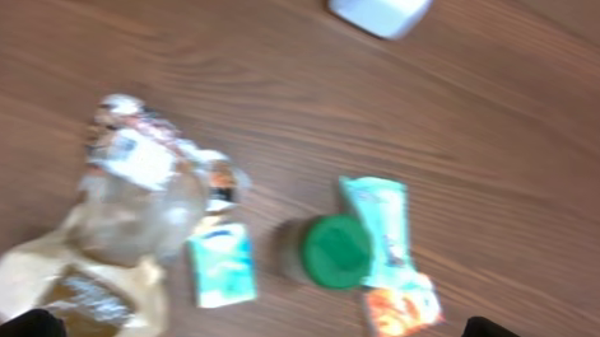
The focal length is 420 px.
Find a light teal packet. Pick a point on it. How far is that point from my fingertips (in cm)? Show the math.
Where the fingertips would meet: pixel (255, 335), depth: about 9.5 cm
Light teal packet: pixel (222, 246), depth: about 38.9 cm
Ahead = object depth - fingertip depth = 38.9 - 9.5 = 29.4 cm
Right of the fingertips: about -3.4 cm
Down from the fingertips: about 1.9 cm
Distance = sqrt(ahead^2 + right^2 + down^2) = sqrt(29.4^2 + (-3.4)^2 + 1.9^2) = 29.7 cm
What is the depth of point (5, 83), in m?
0.384
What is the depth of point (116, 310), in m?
0.345
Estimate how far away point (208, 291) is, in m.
0.380
